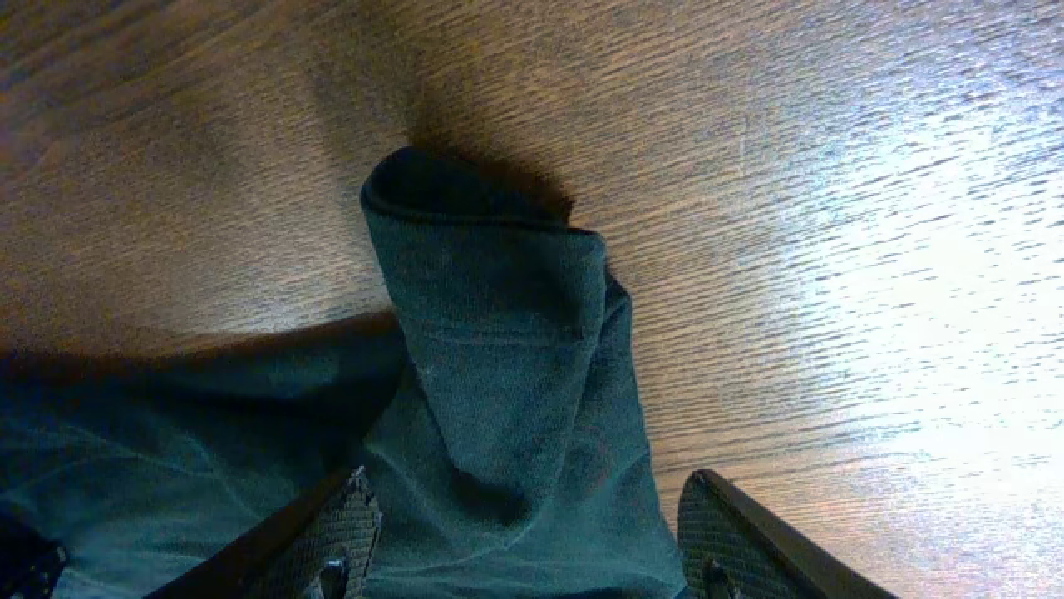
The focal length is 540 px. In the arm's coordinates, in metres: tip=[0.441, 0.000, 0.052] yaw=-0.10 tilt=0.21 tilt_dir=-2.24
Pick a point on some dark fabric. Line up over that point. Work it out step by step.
Dark fabric: pixel (157, 458)
Going straight down, the gripper lands at: (542, 381)
Gap right in the image ~ -0.131 m
Gap up in the image ~ -0.065 m
Image right, in the arm's axes = (cos(yaw), sin(yaw)) = (cos(-0.10), sin(-0.10)) = (0.995, -0.100)
Image up, in the arm's axes = (-sin(yaw), cos(yaw)) = (0.100, 0.995)
Move = gap right * image right + gap up * image up = -0.131 * (0.995, -0.100) + (-0.065) * (0.100, 0.995) = (-0.137, -0.052) m
Target = tip + move = (0.441, 0.000) + (-0.137, -0.052) = (0.304, -0.052) m
Distance to move = sqrt((-0.137)**2 + (-0.052)**2) = 0.147 m
Lined up before the move (within 0.02 m)? 0.147 >= 0.02, so no
